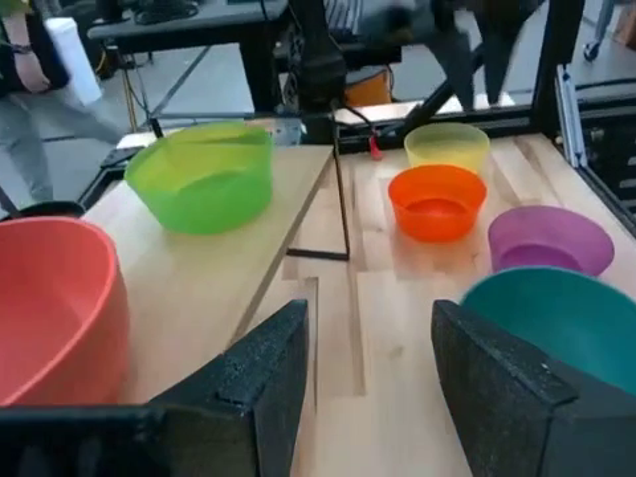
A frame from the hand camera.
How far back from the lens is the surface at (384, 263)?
19.7 in
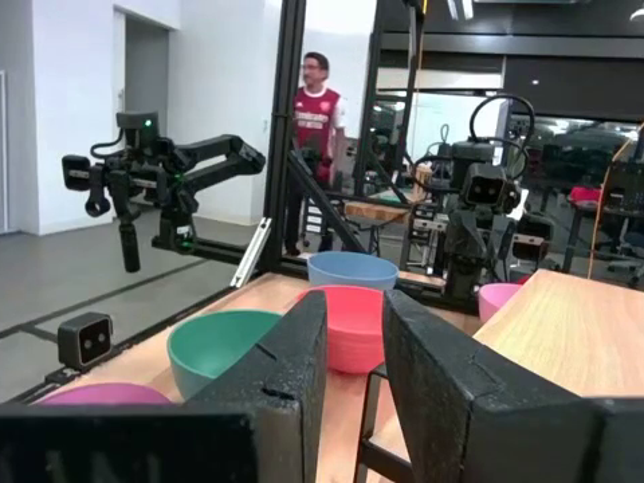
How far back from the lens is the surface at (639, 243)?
157.5 in
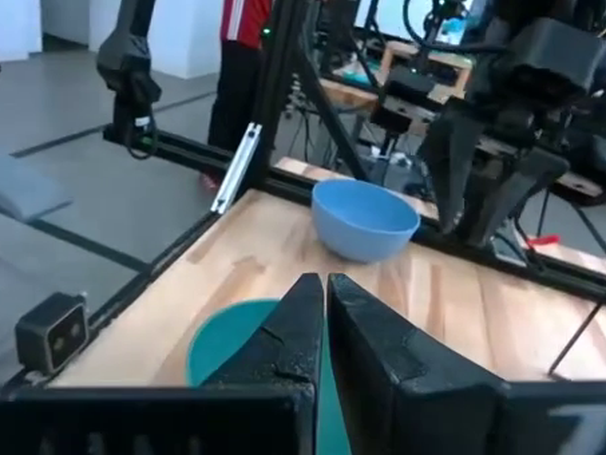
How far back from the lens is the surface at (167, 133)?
30.9 in
